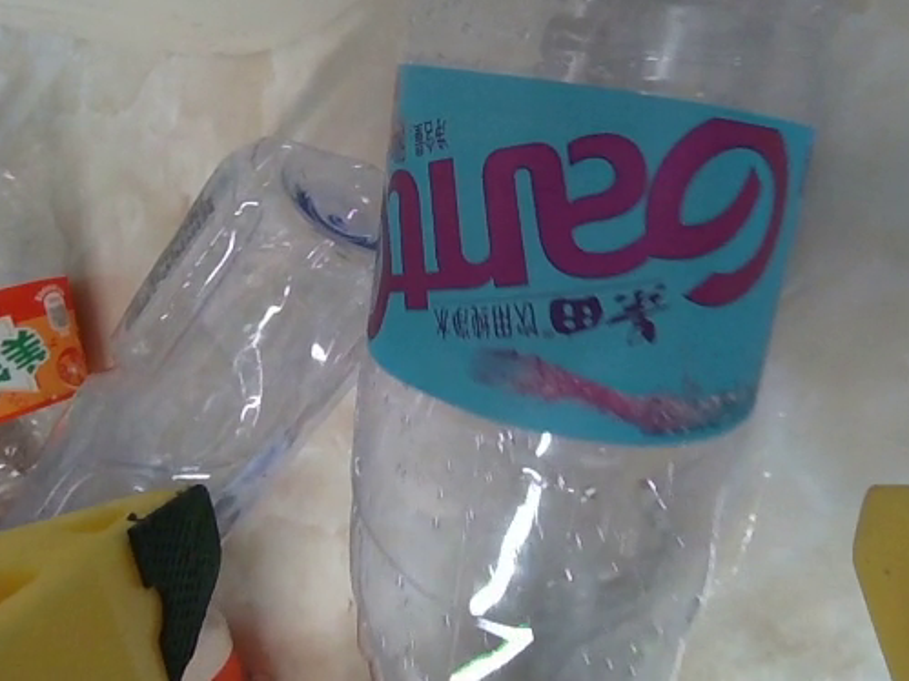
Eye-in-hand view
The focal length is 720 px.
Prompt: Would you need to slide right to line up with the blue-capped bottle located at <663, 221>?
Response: Yes

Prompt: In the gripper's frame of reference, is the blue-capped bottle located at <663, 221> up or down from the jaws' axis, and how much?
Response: 0.036 m up

